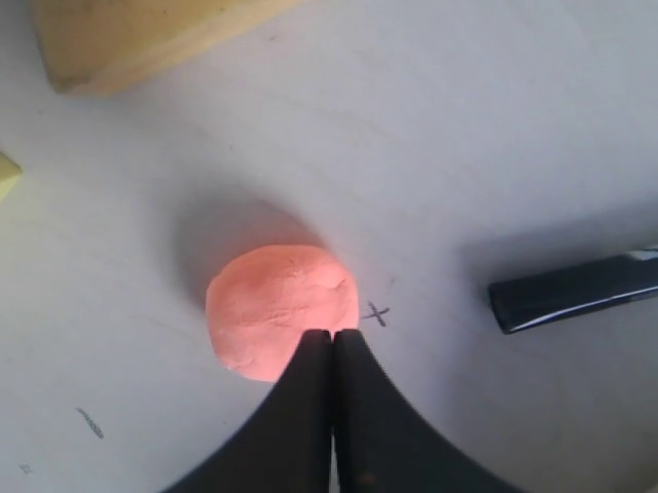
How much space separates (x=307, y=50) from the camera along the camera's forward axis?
0.146 m

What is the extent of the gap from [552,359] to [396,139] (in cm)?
9.3

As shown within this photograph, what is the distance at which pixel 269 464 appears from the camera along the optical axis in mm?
66

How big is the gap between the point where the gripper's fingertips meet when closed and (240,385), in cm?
6.8

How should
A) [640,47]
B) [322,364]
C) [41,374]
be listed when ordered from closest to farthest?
[322,364], [640,47], [41,374]

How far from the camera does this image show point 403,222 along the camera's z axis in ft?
0.525

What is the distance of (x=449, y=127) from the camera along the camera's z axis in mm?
152

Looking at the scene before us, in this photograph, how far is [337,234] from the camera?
161 mm

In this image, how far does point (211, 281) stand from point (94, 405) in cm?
6.8

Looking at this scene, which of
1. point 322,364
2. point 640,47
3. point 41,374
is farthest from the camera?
point 41,374

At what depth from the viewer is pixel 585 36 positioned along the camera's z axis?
14.5 cm

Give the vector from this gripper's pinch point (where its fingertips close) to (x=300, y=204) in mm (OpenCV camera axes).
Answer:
(-10, -41, 38)

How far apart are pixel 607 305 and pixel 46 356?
18.1 cm

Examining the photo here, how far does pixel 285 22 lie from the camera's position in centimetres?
14.3

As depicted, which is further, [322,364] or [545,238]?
[545,238]

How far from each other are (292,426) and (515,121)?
11.5 centimetres

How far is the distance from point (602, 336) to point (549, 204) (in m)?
0.051

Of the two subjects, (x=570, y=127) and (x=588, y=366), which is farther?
(x=588, y=366)

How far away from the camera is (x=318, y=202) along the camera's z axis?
0.518 feet

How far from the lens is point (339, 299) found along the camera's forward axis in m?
0.152

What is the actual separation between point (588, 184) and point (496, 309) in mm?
48

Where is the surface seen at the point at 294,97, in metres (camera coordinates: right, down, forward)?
(-0.010, -0.038, 0.149)

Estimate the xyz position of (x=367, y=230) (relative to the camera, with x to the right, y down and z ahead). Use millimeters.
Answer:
(13, 1, 161)

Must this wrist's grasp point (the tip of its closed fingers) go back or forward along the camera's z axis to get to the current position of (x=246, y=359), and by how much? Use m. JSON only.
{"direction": "forward", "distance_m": 0.030}

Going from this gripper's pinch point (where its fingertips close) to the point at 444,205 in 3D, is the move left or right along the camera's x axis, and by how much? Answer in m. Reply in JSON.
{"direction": "right", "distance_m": 0.035}

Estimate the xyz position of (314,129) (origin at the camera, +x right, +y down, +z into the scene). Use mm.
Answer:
(-4, -29, 152)

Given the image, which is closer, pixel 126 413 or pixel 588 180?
pixel 588 180
